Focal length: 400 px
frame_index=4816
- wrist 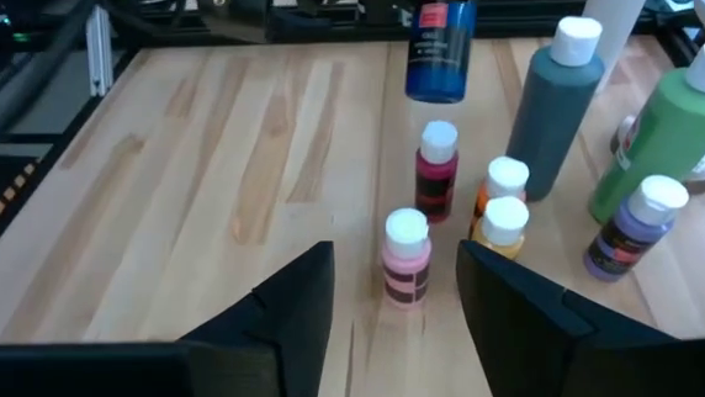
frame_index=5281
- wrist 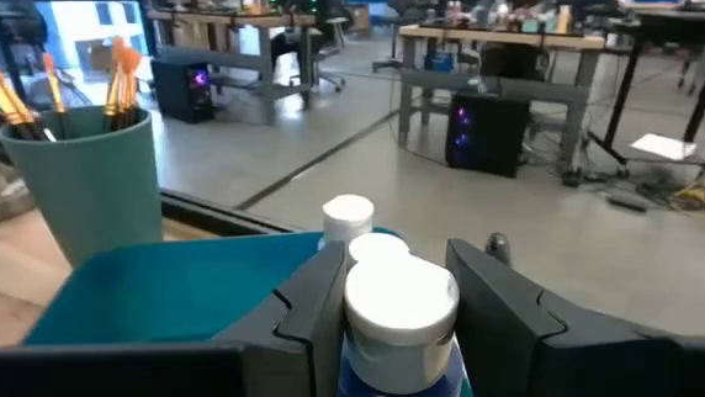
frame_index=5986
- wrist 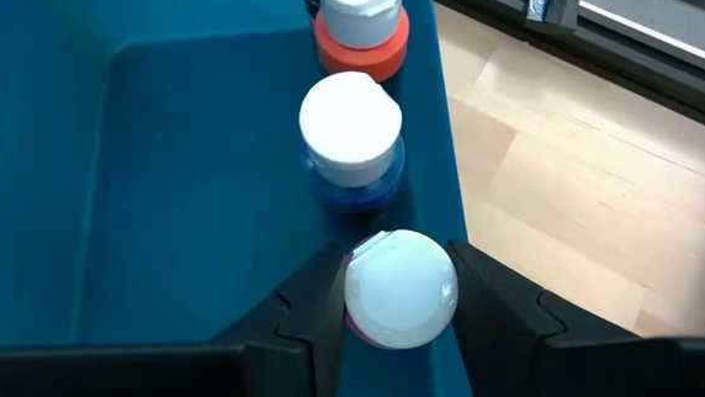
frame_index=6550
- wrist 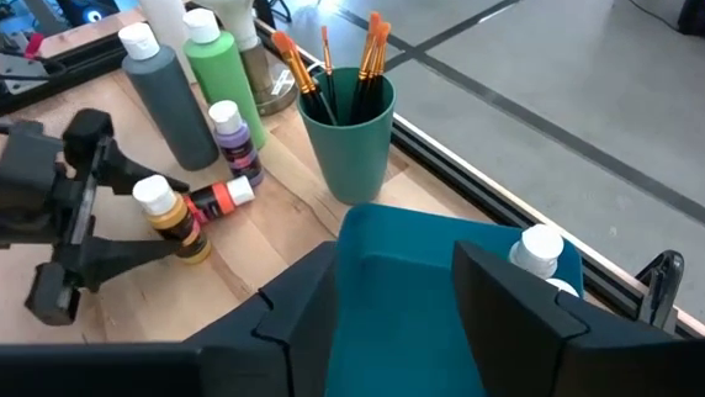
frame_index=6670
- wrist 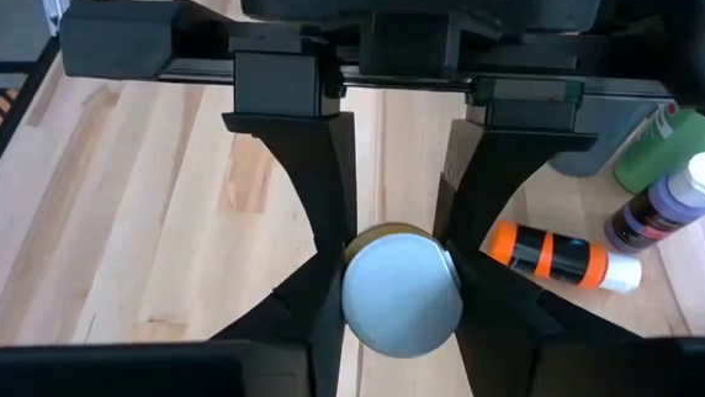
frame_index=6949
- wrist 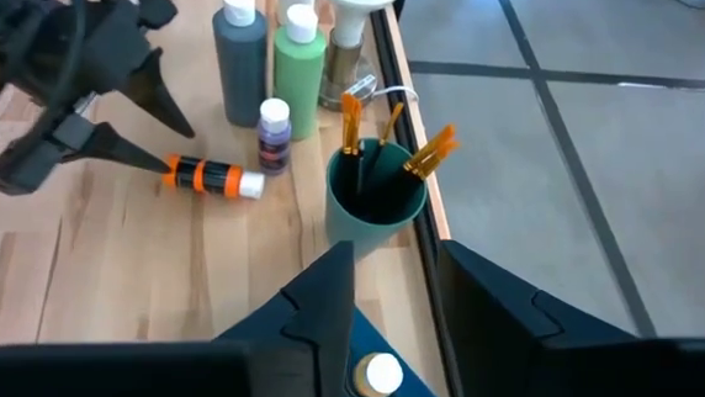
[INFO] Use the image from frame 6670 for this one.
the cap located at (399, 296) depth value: 8.6 centimeters
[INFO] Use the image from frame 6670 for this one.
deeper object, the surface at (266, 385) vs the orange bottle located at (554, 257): the orange bottle located at (554, 257)
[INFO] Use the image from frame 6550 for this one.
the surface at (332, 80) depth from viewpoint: 36.8 centimeters
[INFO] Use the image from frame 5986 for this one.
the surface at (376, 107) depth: 10.4 centimeters
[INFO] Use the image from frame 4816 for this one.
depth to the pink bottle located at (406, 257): 25.6 centimeters
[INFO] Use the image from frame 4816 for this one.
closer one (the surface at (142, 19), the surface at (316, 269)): the surface at (316, 269)
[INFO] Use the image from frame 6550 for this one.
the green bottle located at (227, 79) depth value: 40.5 centimeters
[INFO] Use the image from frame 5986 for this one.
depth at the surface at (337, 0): 11.6 centimeters
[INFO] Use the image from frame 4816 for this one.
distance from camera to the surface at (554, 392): 6.4 centimeters
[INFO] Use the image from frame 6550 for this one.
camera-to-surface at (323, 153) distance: 36.1 centimeters
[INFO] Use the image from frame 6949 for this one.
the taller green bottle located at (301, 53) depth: 36.8 centimeters
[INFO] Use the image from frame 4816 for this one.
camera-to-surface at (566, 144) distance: 31.1 centimeters
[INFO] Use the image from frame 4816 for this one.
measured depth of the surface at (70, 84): 56.0 centimeters
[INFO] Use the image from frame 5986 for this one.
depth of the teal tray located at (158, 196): 21.1 centimeters
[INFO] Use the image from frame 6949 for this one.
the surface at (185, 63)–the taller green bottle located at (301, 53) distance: 22.1 centimeters
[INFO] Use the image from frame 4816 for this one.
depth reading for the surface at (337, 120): 46.5 centimeters
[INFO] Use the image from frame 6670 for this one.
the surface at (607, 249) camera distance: 30.2 centimeters
